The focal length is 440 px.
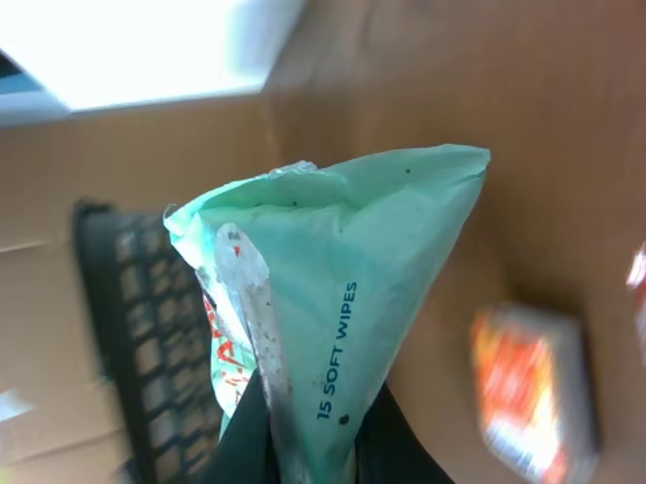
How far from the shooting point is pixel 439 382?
0.356 m

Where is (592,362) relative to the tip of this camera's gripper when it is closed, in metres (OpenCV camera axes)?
(0.127, 0.020, 0.108)

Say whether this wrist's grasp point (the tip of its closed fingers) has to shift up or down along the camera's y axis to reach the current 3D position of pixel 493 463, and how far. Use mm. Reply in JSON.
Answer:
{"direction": "down", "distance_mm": 118}

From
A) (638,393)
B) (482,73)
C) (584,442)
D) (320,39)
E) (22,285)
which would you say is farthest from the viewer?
(22,285)

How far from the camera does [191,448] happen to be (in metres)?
0.418

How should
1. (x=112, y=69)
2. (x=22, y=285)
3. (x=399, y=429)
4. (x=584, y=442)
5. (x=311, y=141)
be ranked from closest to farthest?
1. (x=399, y=429)
2. (x=584, y=442)
3. (x=311, y=141)
4. (x=112, y=69)
5. (x=22, y=285)

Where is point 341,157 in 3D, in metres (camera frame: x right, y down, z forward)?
(0.019, -0.089, 0.463)

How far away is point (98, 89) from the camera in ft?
2.322

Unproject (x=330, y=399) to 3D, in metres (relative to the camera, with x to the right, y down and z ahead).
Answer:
(0.001, 0.026, 0.072)

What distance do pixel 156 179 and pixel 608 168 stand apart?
2.503ft

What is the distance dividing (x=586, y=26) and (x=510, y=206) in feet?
0.293

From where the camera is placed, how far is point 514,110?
216mm

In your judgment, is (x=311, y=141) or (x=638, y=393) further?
(x=311, y=141)

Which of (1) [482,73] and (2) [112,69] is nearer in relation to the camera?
(1) [482,73]

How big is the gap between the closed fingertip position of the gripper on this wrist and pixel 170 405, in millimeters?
365

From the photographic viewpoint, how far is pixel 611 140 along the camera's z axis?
6.76 inches

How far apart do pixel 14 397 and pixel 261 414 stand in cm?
92.2

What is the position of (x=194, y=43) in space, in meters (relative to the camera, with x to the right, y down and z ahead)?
(-0.179, -0.276, 0.596)

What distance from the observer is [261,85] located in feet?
2.575

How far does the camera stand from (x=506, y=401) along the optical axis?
0.722ft

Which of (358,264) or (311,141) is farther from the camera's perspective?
(311,141)

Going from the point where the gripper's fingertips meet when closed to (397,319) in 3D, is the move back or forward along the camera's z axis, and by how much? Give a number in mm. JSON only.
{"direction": "back", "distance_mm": 19}

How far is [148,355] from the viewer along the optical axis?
40.1cm

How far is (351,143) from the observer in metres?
0.425

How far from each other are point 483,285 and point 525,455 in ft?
0.309

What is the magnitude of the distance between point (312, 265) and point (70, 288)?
83.8cm

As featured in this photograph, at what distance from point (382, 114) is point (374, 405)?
31.1 centimetres
